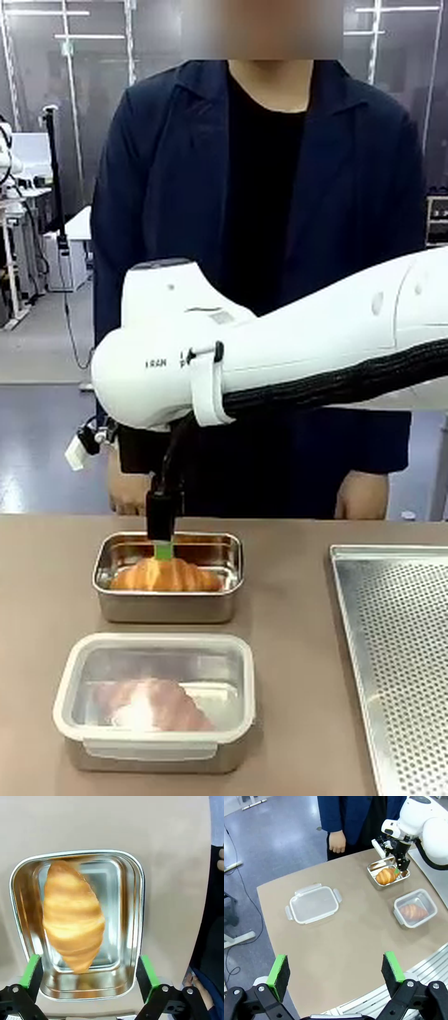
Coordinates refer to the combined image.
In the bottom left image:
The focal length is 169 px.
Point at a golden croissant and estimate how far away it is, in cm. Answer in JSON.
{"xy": [73, 923], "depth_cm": 16.8}
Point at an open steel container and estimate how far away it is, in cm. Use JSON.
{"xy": [131, 888], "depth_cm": 17.8}
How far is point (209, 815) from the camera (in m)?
0.17
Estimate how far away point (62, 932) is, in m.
0.17
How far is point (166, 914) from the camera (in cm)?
22.2
